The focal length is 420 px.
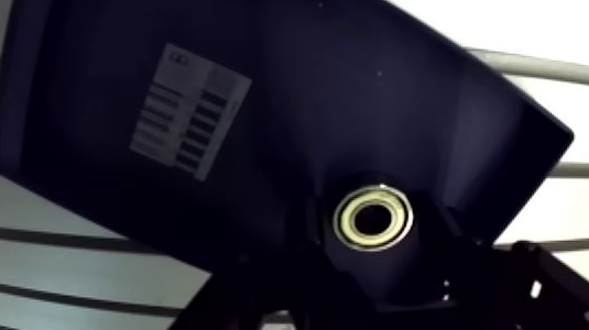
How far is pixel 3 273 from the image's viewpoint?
0.223 metres

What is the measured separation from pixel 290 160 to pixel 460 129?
0.073 m

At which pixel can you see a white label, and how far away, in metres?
[188, 111], 0.163 metres

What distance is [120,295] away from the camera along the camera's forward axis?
0.737ft

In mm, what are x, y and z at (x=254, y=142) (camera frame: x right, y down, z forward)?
(-16, -9, 170)

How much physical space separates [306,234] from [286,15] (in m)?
0.078

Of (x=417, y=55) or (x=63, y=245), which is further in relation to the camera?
(x=63, y=245)

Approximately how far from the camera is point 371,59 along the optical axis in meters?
0.154

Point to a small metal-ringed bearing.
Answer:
[373, 218]

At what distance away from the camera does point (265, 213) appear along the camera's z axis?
0.186 meters

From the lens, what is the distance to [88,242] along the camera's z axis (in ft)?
0.690

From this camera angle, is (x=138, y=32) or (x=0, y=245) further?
(x=0, y=245)

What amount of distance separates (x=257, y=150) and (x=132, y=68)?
6.0cm

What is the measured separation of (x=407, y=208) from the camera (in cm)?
17.3

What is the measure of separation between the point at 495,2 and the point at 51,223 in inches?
9.43

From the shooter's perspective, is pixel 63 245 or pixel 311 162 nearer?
pixel 311 162

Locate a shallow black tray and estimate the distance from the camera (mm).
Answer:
(87, 57), 151 mm

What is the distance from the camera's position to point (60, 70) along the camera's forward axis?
152 mm

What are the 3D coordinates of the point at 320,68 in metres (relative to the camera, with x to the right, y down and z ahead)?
(0.010, -0.036, 0.156)

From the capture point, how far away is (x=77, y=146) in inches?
6.64
